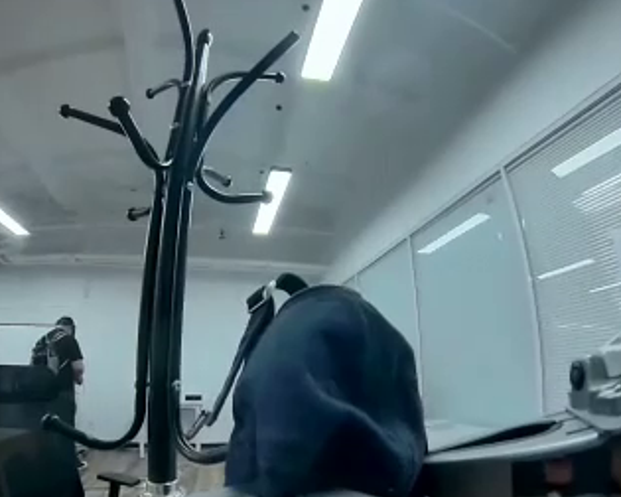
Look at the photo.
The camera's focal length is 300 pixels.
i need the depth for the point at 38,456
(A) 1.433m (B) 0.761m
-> B
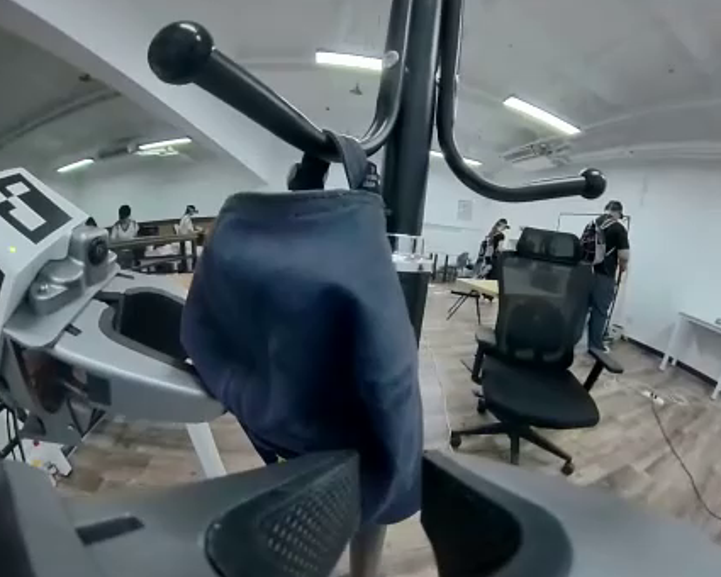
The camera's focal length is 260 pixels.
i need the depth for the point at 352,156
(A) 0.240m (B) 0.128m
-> B
